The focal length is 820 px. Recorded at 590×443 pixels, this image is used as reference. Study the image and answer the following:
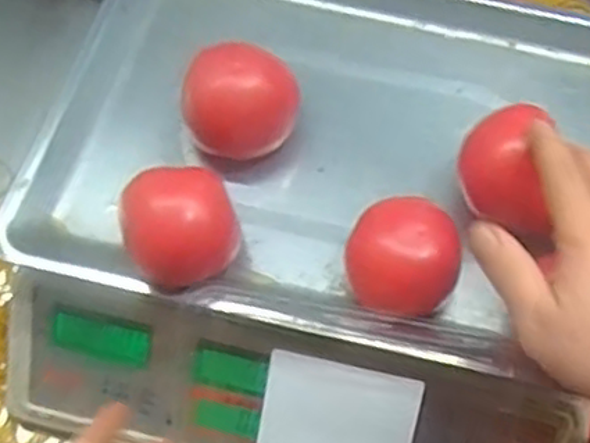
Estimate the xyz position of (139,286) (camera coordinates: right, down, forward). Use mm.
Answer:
(-81, 35, 442)

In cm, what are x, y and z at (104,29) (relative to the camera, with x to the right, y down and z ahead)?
(-11.1, -11.3, 50.8)

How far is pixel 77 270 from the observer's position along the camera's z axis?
17.50 inches

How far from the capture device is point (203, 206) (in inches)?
16.19

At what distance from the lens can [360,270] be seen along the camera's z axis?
0.409 m

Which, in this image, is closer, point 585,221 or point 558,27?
point 585,221

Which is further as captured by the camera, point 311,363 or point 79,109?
point 79,109

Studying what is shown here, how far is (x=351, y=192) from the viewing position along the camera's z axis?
462mm

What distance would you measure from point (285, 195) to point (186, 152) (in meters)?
0.063

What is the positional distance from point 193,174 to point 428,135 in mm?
144

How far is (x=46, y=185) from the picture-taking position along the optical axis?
46.2cm

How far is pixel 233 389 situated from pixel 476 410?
5.30 inches

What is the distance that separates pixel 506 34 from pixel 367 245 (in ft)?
0.616

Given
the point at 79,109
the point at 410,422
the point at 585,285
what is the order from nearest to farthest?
the point at 585,285
the point at 410,422
the point at 79,109

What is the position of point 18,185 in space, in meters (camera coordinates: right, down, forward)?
(-0.145, -0.019, 0.458)

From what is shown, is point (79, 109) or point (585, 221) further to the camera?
point (79, 109)

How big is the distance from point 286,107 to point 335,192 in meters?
0.054

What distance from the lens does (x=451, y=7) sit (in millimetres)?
518

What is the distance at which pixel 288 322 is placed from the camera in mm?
413

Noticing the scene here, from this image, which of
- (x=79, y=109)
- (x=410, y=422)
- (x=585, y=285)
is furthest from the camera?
(x=79, y=109)

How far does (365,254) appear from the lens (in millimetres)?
406

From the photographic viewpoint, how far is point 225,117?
17.28 inches

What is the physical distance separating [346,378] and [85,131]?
0.203 meters
